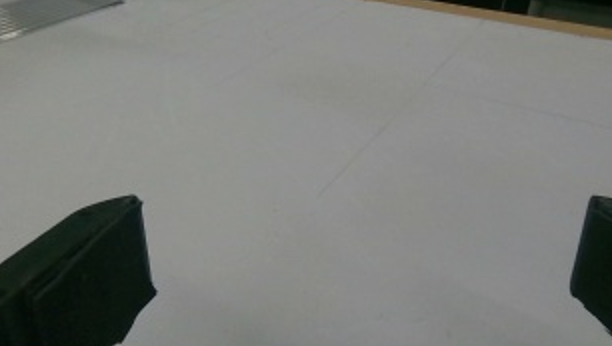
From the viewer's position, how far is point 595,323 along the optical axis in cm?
14.3

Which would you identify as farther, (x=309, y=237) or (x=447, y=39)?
(x=447, y=39)

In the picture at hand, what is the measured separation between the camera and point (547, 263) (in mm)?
165

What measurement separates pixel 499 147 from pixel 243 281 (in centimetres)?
15.4

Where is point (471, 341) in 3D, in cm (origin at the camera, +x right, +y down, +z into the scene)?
(5.5, 5.6, 14.0)

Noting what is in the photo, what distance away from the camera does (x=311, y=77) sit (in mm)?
304

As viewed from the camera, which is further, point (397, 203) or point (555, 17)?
point (555, 17)

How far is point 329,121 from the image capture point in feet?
0.84

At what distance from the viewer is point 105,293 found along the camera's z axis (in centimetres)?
7.3

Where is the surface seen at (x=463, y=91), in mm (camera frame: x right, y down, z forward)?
(102, -53, 282)

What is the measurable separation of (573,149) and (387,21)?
216 millimetres

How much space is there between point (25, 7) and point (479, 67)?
0.37 m

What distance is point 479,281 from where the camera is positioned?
0.16 meters

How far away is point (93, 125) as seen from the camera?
0.26 m

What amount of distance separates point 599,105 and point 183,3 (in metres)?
0.38

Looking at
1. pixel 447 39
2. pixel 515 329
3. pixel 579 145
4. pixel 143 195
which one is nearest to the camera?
pixel 515 329

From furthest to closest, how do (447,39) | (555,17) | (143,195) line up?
(555,17)
(447,39)
(143,195)

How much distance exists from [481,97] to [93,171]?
0.23m

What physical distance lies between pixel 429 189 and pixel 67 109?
222 millimetres

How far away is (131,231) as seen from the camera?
3.20 inches

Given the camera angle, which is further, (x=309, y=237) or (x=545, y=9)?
(x=545, y=9)

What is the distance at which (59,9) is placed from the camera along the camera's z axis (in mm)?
400

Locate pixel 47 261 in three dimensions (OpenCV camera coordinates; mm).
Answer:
(-38, 13, 64)
